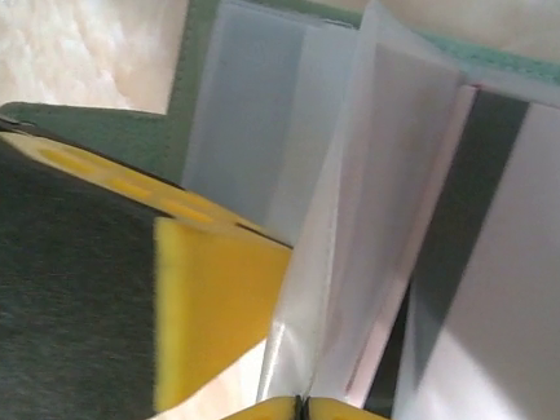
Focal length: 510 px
I want to know how far the spot at pixel (383,166) is from the camera.
=> 11.2 cm
What's the distance to the spot at pixel (261,16) from the camera position?
=> 13.3 cm
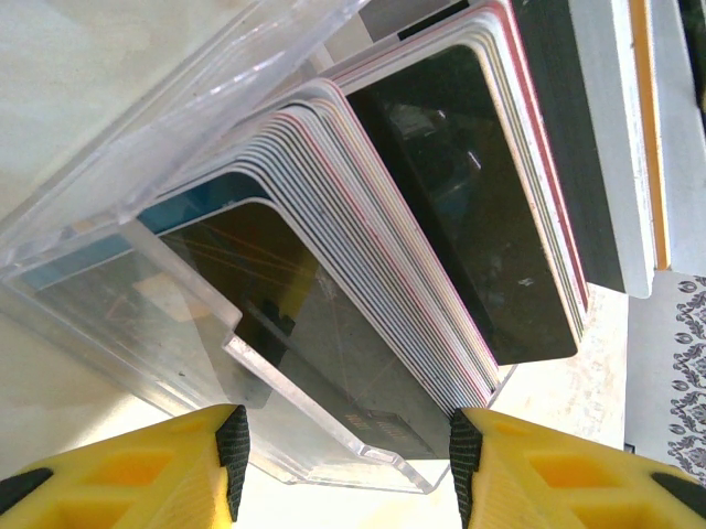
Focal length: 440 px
I want to know how far the spot at pixel (475,271) is from the camera.
=> 8.6 cm
What's the distance to the spot at pixel (25,453) from the camera position?
=> 8.5 cm
